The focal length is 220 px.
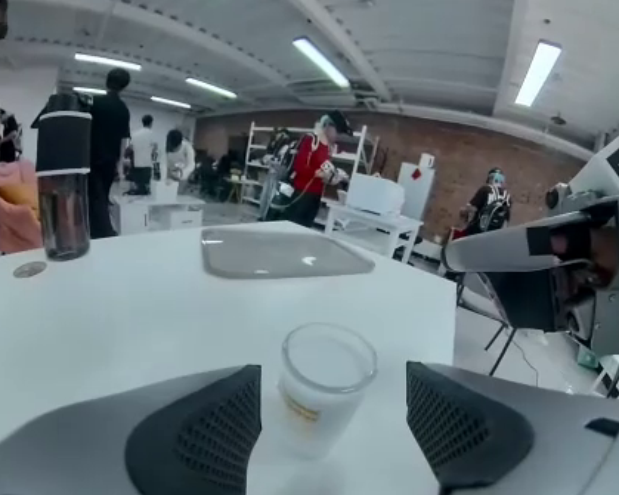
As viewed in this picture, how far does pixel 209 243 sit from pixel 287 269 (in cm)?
18.4

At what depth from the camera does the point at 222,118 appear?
589.1 centimetres

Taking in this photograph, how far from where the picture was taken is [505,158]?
2.715m

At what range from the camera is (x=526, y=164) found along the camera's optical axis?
2.518 m

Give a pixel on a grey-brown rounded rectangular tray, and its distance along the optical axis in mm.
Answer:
(282, 256), 480 mm

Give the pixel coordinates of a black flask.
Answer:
(62, 191)

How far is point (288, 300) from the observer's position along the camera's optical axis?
32.6cm

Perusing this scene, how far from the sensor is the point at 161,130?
5352mm

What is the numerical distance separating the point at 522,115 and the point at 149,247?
4.672 metres

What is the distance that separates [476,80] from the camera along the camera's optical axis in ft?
7.141

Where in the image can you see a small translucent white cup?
(319,381)

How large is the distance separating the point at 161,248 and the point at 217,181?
5.244 m

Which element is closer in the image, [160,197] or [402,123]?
[160,197]

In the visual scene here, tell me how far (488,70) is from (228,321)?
3.669 metres

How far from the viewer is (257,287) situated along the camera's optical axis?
34.6 centimetres

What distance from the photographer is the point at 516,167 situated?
2632 millimetres

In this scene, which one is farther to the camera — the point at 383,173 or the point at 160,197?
the point at 383,173

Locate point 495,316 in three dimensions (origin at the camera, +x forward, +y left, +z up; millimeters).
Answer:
(1107, -1183, -450)

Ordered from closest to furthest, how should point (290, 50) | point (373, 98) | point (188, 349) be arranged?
point (188, 349), point (290, 50), point (373, 98)

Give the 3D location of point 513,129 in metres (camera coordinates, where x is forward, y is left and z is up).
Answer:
(2.327, -2.997, 1.842)
